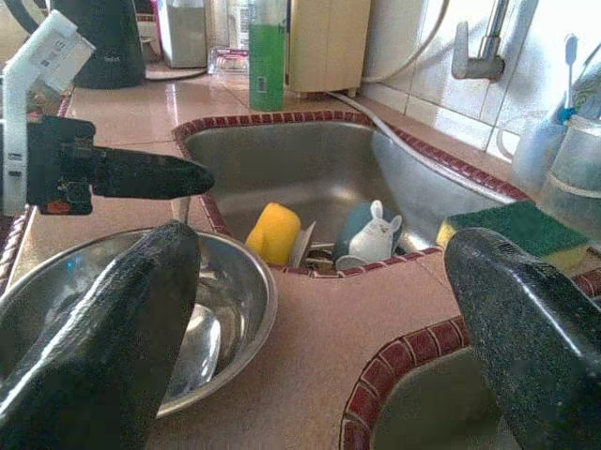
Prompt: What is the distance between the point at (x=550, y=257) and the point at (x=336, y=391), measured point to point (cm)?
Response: 19.6 centimetres

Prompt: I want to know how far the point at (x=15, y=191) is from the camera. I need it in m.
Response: 0.205 metres

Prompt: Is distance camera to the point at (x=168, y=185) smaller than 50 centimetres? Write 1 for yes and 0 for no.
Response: 1

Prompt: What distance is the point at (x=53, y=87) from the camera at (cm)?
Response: 21.4 centimetres

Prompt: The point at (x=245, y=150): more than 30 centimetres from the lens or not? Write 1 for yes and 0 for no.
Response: 1

